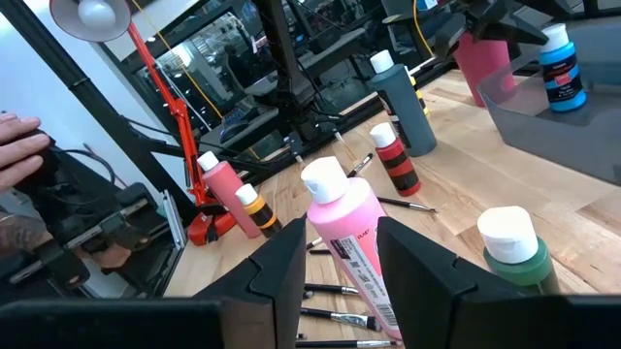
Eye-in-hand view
Input: So how far away from us is pixel column 267, row 226 in this picture?
Output: ~484 millimetres
Input: So how far away from us is pixel column 420, row 266 in this picture?
Output: ~71 millimetres
Input: So how far away from us is pixel column 531, row 27 in this picture?
Output: ~359 millimetres
Input: So how far away from us is pixel column 480, row 22 in this picture?
Output: ~364 millimetres
Input: So how far away from us is pixel column 561, row 100 in this picture?
Output: ~389 millimetres
Input: So how far away from us is pixel column 183, row 107 in this picture?
Output: ~667 millimetres
Input: Guess how far pixel column 291, row 86 is from the lens.
Output: ~685 millimetres
